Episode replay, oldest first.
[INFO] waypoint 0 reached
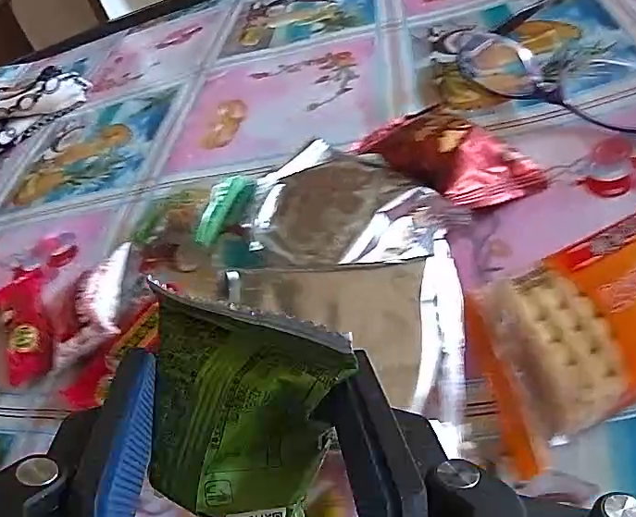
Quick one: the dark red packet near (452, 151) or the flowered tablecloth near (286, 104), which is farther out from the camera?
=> the flowered tablecloth
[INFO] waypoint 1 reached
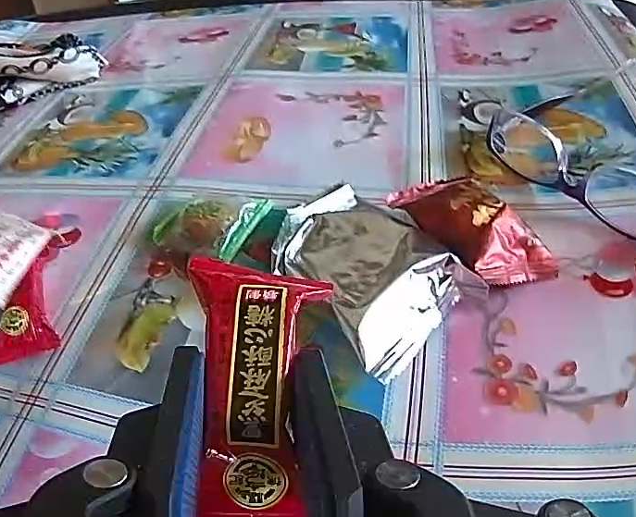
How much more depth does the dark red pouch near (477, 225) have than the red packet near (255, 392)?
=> 12.0 centimetres
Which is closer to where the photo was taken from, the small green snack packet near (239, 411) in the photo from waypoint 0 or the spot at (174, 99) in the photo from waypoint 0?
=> the small green snack packet near (239, 411) in the photo from waypoint 0
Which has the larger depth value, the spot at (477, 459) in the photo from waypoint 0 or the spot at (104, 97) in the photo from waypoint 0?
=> the spot at (104, 97) in the photo from waypoint 0
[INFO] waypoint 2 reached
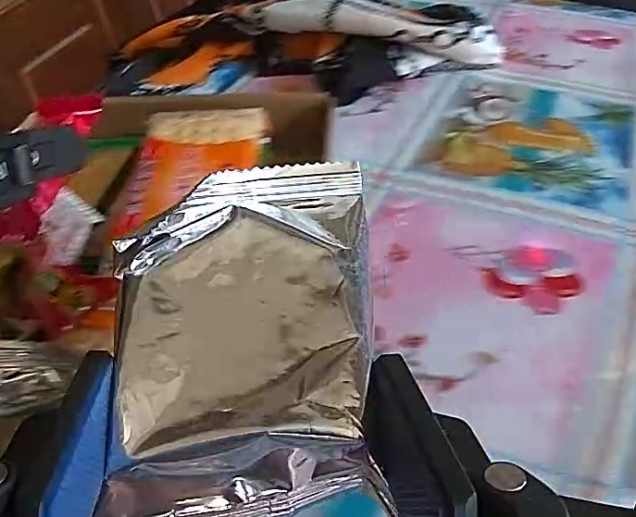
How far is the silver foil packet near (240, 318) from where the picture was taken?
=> 12.0 centimetres
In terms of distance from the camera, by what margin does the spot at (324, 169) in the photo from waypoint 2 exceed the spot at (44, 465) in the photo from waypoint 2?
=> 7.0 centimetres
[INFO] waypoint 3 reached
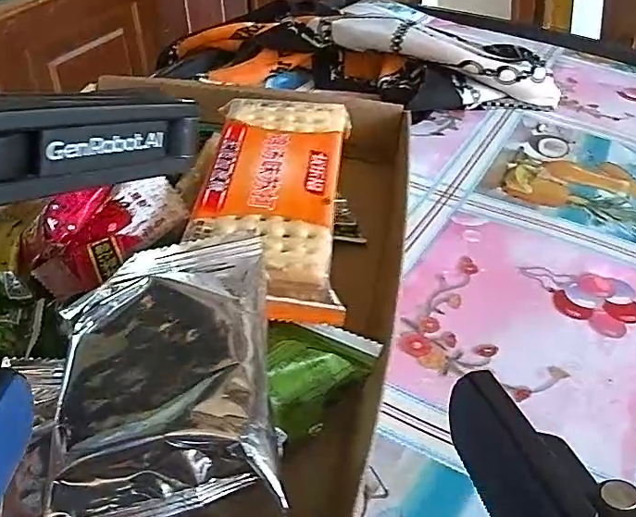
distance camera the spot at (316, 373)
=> 18.5 centimetres
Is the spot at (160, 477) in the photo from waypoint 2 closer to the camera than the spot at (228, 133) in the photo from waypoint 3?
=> yes
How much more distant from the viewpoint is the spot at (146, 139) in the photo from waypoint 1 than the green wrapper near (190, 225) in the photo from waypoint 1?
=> 9.0 centimetres
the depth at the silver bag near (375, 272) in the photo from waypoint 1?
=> 22.4 centimetres
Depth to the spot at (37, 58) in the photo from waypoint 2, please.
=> 107.6 centimetres
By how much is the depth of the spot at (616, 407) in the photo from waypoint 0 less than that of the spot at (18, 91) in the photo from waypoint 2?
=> 90.5 centimetres
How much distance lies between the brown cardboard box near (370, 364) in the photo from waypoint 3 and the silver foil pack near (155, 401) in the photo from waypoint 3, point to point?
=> 7.4 centimetres
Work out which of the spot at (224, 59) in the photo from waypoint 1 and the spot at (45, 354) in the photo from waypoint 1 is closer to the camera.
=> the spot at (45, 354) in the photo from waypoint 1
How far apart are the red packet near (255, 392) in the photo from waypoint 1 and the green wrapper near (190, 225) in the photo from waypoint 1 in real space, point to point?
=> 16.5 centimetres
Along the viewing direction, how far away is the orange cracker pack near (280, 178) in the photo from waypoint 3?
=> 23.2 centimetres
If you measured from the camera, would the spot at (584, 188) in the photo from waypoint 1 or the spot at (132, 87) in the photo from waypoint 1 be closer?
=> the spot at (584, 188) in the photo from waypoint 1
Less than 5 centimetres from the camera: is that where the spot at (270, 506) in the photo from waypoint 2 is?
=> no
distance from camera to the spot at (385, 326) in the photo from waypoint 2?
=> 24.5 centimetres
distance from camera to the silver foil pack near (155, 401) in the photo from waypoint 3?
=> 14.3 centimetres
